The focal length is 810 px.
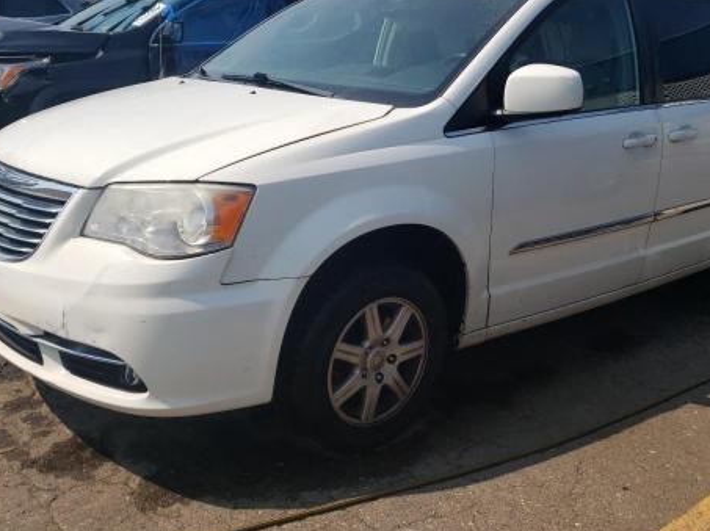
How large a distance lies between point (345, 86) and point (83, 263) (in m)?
1.28

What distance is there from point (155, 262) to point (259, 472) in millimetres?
913

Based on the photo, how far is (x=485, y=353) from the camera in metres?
4.06

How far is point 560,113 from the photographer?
331 cm

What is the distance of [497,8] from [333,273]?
54.5 inches

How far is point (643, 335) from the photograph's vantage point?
4325 millimetres

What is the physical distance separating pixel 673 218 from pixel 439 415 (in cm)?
161

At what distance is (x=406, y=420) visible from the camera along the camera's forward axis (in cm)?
319

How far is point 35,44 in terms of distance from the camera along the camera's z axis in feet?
18.1

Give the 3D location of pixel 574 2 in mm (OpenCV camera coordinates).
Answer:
(965, -1157, 3477)

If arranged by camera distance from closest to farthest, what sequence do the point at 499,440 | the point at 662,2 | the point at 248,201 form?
1. the point at 248,201
2. the point at 499,440
3. the point at 662,2

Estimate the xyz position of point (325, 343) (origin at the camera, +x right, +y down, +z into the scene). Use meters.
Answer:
(-0.10, 0.27, 2.78)

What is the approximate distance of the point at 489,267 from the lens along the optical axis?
10.5ft

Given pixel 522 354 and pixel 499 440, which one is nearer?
pixel 499 440

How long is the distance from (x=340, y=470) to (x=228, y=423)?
1.81ft

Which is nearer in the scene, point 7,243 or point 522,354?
point 7,243

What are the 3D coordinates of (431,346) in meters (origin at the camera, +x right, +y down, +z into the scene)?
(0.30, 0.31, 3.14)

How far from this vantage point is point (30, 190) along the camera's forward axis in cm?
283

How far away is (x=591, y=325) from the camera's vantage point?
14.6 ft

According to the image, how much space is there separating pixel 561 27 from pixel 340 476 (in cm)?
207

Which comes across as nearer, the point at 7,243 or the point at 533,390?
the point at 7,243

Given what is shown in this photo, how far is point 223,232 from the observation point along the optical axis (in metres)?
2.54

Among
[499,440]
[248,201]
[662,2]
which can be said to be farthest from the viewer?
[662,2]
